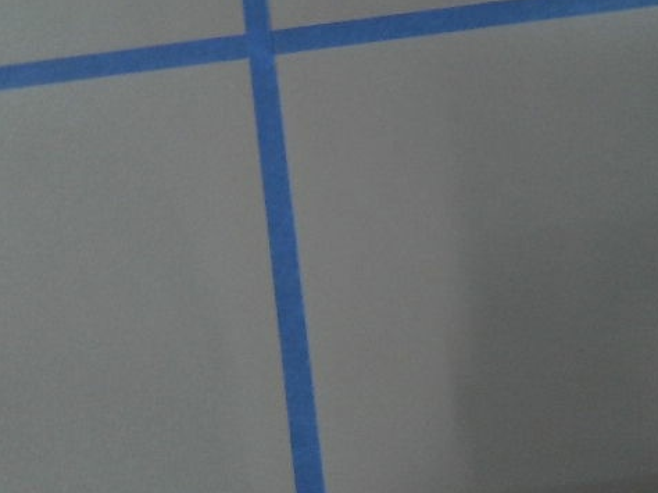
### What is the depth value of the surface at (97, 84)? Answer in a sentence.
The image puts the surface at (97, 84) at a depth of 246mm.

### At what distance from the camera does the surface at (512, 349) appear? Answer in a sentence.
Measured from the camera, the surface at (512, 349) is 223mm away.

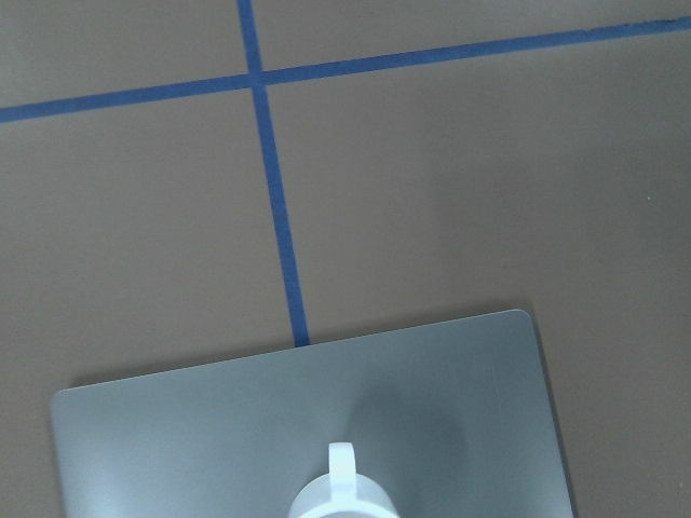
### What is the depth value of the surface at (401, 389)? Answer in a sentence.
The image puts the surface at (401, 389) at a depth of 318mm.

### At what distance from the camera does the surface at (416, 142) appear? Answer in a sentence.
Measured from the camera, the surface at (416, 142) is 340mm away.

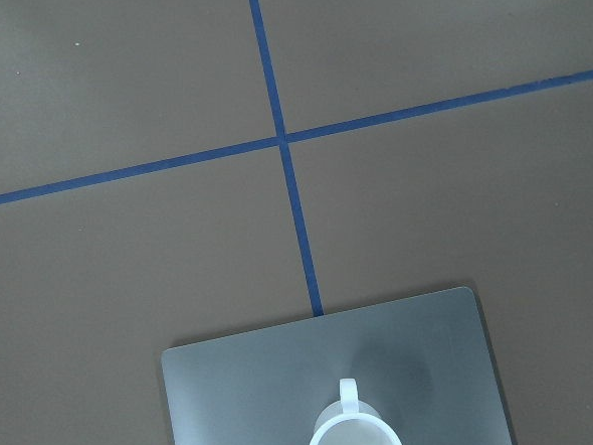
### What is the depth value of the surface at (324, 270)? Answer in a sentence.
The image puts the surface at (324, 270) at a depth of 461mm.

### At what distance from the camera does the surface at (68, 344) appear? Answer in a sentence.
Measured from the camera, the surface at (68, 344) is 462mm away.

